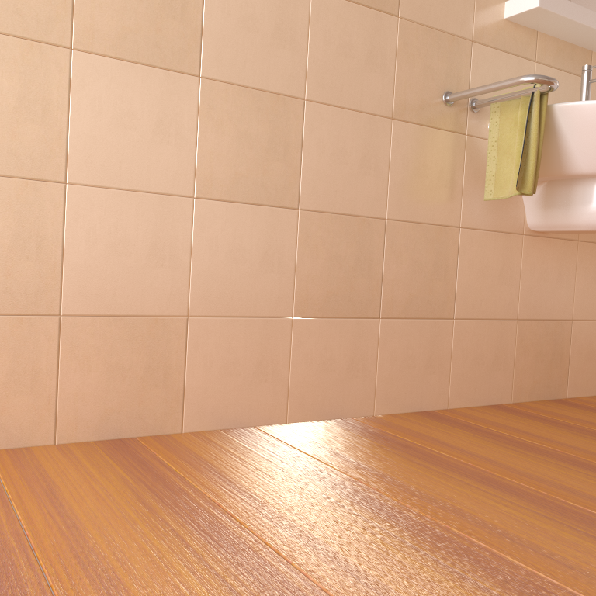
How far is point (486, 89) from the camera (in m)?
1.813
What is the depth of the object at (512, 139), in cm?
186.9
